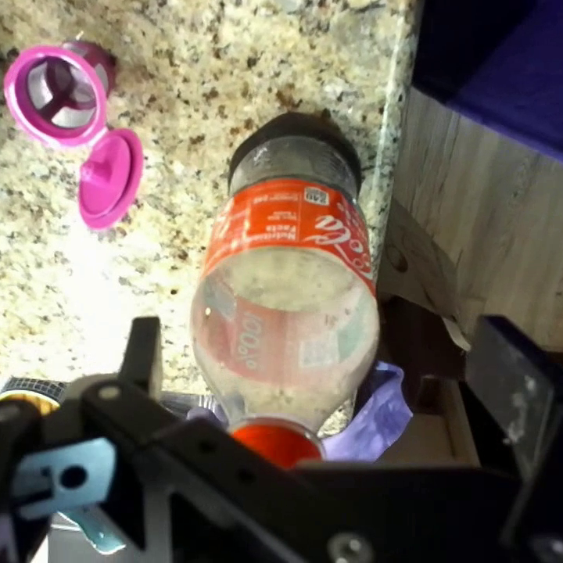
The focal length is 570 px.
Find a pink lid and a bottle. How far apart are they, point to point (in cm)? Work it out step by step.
Pink lid: at (112, 166), depth ≈ 28.1 cm
Bottle: at (283, 303), depth ≈ 20.0 cm
Gap across the image ≈ 9.8 cm
Depth gap = 28.1 - 20.0 = 8.1 cm
Total distance = sqrt(gap across the image^2 + depth gap^2) = sqrt(9.8^2 + 8.1^2) = 12.7 cm
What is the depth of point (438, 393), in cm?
165.8
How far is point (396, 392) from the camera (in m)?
0.536
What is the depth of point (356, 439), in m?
0.499
